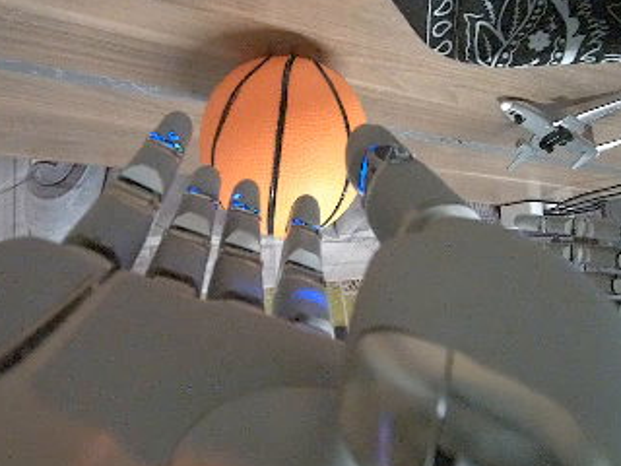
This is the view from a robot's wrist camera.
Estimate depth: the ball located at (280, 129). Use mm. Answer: Approximately 247 mm.
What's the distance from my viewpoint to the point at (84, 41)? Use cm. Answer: It's about 26.7 cm away.
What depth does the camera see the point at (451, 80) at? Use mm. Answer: Depth: 343 mm.
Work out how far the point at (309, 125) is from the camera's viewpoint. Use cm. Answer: The point at (309, 125) sits about 25.0 cm away.
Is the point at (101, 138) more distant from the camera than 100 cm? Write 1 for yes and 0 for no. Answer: 0
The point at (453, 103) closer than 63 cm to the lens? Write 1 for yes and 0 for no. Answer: 1
